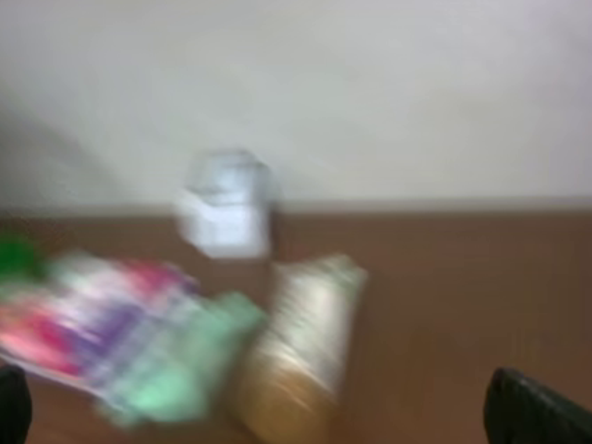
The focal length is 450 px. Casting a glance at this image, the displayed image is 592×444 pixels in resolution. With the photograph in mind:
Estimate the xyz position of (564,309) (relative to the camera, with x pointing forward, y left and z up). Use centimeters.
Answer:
(39.7, -22.3, -7.3)

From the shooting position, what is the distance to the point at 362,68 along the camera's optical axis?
56.5 centimetres

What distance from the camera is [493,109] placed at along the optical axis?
1.825 ft

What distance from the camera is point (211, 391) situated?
0.343 meters

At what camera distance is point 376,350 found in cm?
37.1

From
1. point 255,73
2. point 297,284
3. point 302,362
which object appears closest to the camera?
point 302,362

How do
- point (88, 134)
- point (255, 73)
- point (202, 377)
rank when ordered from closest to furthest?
point (202, 377) < point (255, 73) < point (88, 134)

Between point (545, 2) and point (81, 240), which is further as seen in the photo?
point (81, 240)

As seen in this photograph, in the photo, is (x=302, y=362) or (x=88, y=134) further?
(x=88, y=134)

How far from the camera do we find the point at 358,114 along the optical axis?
0.592 metres

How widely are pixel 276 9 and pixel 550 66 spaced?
31.7 cm

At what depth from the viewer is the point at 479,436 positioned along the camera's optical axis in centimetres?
29.4

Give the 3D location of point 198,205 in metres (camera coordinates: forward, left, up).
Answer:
(0.538, 0.118, 0.020)

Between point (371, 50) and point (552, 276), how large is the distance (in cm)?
31.6

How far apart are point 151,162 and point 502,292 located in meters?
0.514

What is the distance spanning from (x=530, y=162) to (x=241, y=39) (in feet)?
1.273

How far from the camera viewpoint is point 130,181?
71.4 centimetres

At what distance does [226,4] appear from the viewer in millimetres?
562

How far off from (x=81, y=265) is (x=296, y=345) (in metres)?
0.235

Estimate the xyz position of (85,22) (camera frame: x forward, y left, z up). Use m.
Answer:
(0.610, 0.296, 0.281)

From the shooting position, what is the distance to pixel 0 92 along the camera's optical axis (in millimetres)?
690

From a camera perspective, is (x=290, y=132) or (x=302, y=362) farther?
(x=290, y=132)

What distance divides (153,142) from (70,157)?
16.6 cm
